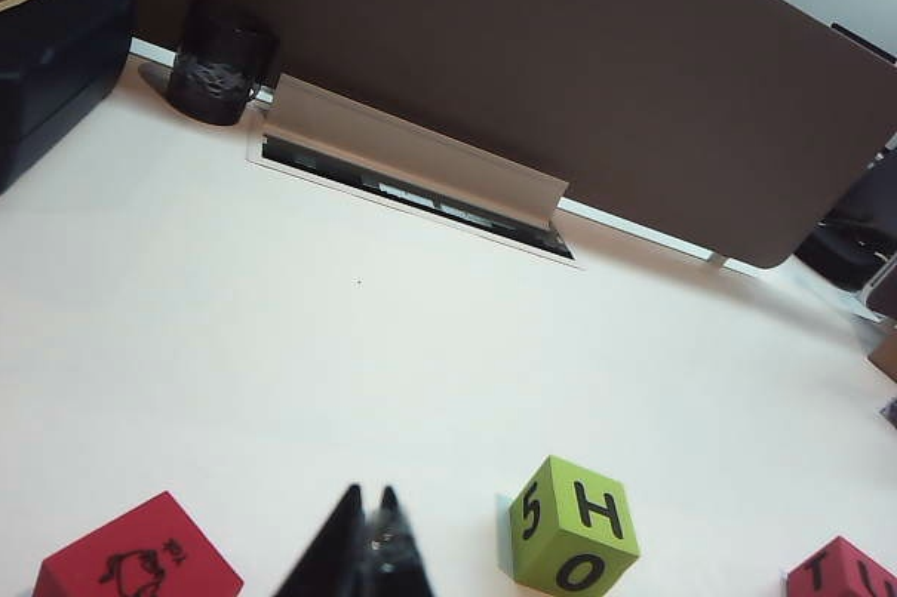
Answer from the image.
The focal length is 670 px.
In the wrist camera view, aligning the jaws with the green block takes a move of 8.0 cm right and 22.5 cm down.
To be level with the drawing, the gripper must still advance 9.1 cm.
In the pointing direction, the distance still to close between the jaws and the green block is 17.6 cm.
